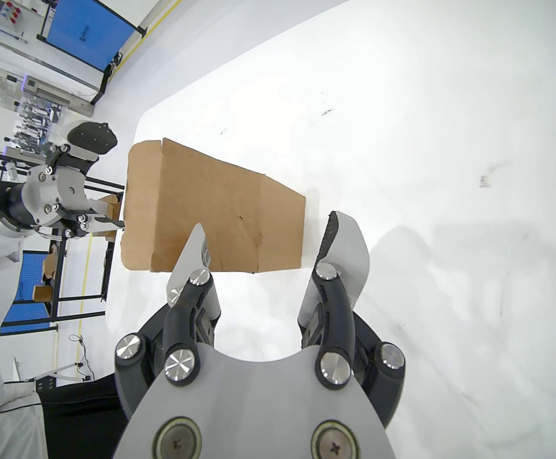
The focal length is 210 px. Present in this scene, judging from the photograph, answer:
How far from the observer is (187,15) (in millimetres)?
1958

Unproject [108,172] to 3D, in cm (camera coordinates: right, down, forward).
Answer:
(-174.9, -54.6, 223.0)

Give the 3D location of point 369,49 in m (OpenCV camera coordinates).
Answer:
(0.109, -0.187, 0.213)

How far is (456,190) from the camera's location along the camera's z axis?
156 millimetres

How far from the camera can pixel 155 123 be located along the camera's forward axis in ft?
1.65

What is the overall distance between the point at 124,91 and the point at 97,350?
2.82 metres

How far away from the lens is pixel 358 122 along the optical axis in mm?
212

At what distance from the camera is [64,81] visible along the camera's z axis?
2.53 m

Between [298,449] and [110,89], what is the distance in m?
3.99

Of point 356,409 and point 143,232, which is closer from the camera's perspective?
point 356,409

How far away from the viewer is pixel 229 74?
1.167 feet

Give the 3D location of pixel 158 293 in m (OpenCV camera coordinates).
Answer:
(-0.210, 0.134, 0.394)

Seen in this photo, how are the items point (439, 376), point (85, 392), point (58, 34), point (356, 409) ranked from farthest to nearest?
point (58, 34)
point (85, 392)
point (439, 376)
point (356, 409)

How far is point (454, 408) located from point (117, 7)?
3504 millimetres

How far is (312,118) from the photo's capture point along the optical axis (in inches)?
9.65

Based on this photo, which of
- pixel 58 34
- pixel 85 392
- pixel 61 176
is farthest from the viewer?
pixel 58 34

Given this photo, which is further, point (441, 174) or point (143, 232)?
point (441, 174)

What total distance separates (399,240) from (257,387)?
0.562ft

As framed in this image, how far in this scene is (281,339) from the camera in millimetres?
232

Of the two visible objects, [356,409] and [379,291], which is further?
[379,291]

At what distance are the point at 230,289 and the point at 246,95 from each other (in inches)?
11.52

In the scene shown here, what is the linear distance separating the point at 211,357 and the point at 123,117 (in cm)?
304.5

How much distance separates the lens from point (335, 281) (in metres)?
0.08
